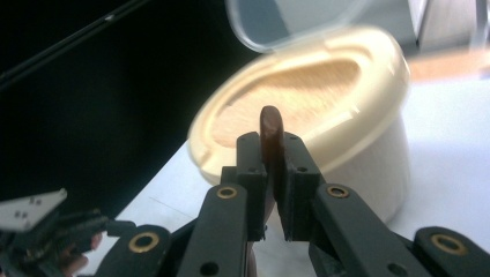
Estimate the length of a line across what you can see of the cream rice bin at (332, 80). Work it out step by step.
Actual size ~ 19.1 cm
Edge pixels: (218, 90), (403, 129)
Apparent size = sqrt((403 - 218)**2 + (129 - 90)**2) = 189 px
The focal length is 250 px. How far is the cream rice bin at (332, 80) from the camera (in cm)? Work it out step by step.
Depth = focal length * actual size / apparent size = 250 * 19.1 / 189 = 25.3 cm
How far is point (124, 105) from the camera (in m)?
1.122
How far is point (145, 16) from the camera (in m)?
1.183
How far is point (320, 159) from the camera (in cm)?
15.3
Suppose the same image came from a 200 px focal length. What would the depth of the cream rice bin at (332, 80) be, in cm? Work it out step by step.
Depth = focal length * actual size / apparent size = 200 * 19.1 / 189 = 20.2 cm
